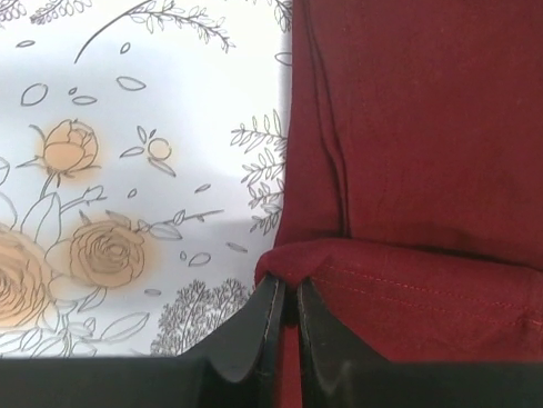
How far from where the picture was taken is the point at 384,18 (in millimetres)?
155

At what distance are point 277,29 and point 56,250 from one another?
4.37 inches

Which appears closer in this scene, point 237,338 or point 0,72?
point 237,338

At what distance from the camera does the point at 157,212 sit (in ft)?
0.53

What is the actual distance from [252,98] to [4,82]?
8.0 centimetres

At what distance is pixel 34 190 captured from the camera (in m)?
0.15

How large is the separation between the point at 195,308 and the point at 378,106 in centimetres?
10.5

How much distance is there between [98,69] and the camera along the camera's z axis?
148 millimetres

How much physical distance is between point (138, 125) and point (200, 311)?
0.07 meters

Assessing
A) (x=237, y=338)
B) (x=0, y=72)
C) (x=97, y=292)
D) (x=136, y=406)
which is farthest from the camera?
(x=97, y=292)

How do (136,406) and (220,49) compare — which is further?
(220,49)

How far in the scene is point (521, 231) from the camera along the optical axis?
0.18 meters

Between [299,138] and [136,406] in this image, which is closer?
[136,406]

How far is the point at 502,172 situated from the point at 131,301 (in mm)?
156

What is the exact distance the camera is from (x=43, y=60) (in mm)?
145

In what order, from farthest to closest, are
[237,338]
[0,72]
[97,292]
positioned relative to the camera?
1. [97,292]
2. [0,72]
3. [237,338]

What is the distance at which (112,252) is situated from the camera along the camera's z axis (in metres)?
0.16

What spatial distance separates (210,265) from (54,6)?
10.0 cm

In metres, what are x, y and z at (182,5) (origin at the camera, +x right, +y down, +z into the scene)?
(-0.029, -0.065, 0.148)

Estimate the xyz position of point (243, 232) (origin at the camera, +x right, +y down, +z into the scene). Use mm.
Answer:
(-11, 11, 169)

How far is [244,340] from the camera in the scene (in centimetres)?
8.7

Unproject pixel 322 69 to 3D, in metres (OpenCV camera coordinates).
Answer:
(0.018, -0.048, 0.157)

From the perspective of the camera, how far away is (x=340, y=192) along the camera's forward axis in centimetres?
16.7
